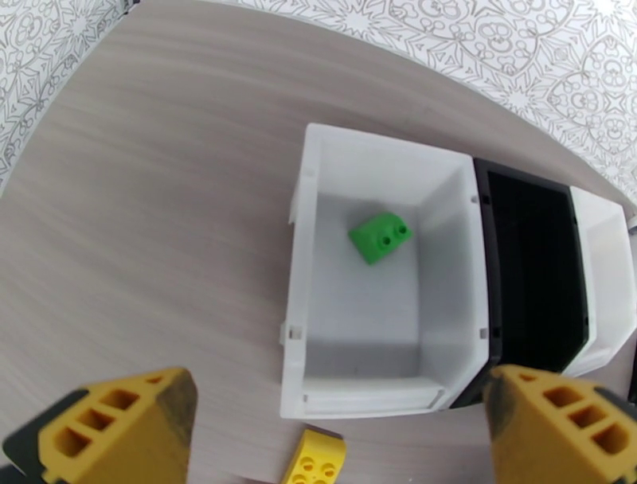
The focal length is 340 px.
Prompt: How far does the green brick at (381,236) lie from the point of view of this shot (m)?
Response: ~0.24 m.

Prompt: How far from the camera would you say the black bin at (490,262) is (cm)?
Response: ~20 cm.

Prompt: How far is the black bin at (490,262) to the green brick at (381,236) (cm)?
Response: ~8 cm.

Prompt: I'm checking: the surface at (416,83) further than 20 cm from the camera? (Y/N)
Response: Y.

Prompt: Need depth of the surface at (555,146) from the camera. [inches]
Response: ~15 in.

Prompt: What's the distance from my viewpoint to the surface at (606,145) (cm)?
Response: ~38 cm.

